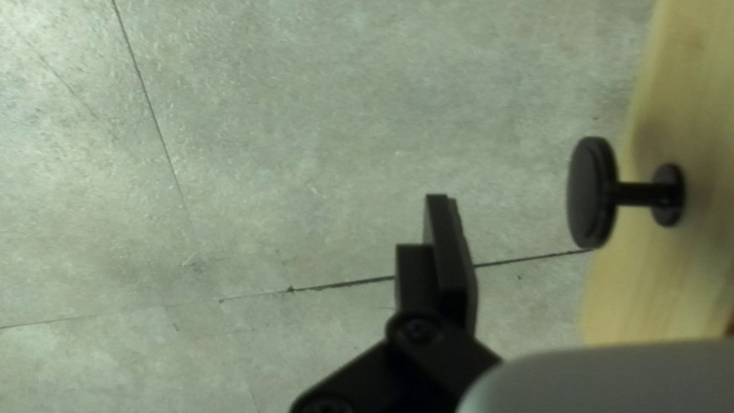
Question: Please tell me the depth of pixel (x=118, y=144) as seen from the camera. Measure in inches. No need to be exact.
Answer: 11

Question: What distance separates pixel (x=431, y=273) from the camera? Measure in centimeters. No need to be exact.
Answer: 13

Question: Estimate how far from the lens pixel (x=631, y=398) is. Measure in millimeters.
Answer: 74

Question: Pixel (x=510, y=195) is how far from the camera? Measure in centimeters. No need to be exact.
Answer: 31

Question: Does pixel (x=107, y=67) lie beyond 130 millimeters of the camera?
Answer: Yes.

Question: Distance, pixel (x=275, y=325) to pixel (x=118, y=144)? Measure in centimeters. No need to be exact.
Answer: 13

